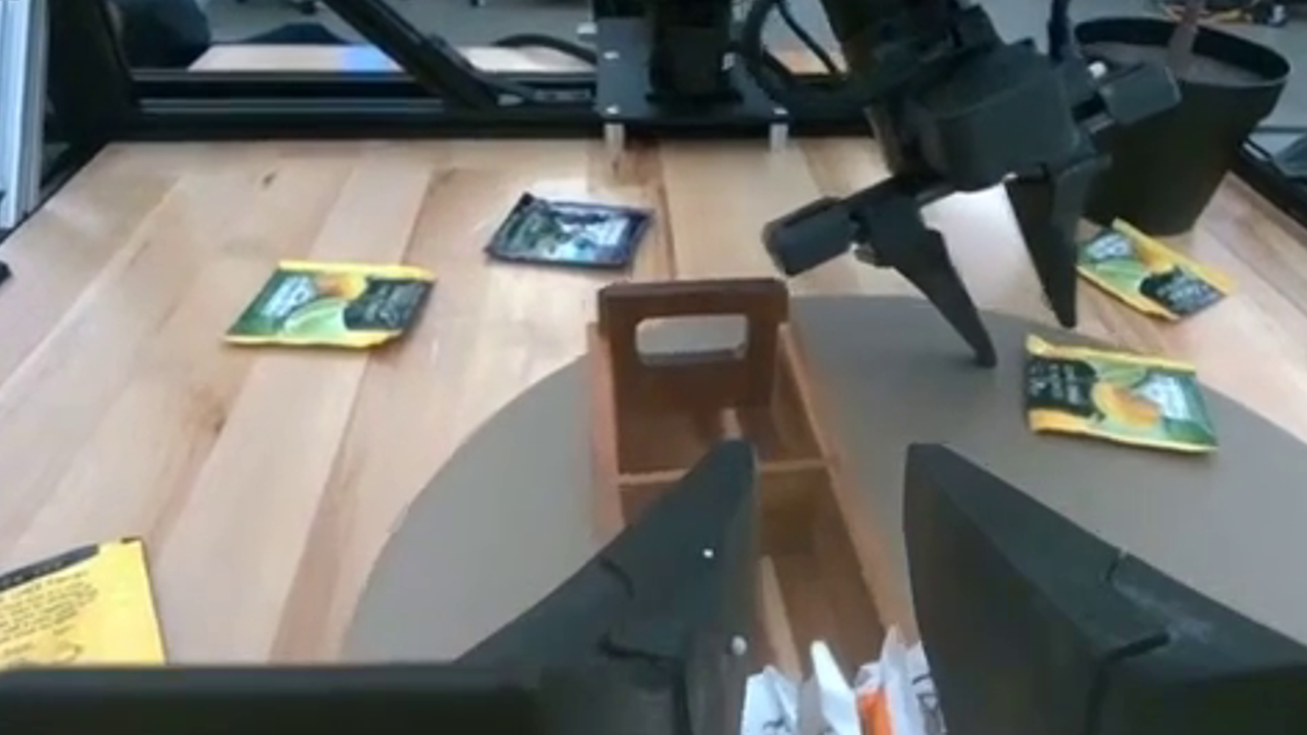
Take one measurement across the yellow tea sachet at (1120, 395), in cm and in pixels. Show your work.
Real span: about 7.9 cm
Edge pixels: (1024, 382), (1205, 408)
Span in the image = sqrt((1205 - 1024)^2 + (408 - 382)^2) = 183 px
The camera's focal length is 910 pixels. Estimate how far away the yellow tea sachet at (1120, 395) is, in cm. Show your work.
Distance from the camera = focal length * real span / span in the image = 910 * 7.9 / 183 = 39.3 cm
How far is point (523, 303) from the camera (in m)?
0.43
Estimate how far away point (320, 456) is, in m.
0.34
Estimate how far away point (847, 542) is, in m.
0.26
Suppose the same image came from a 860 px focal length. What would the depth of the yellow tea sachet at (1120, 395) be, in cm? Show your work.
Distance from the camera = focal length * real span / span in the image = 860 * 7.9 / 183 = 37.1 cm
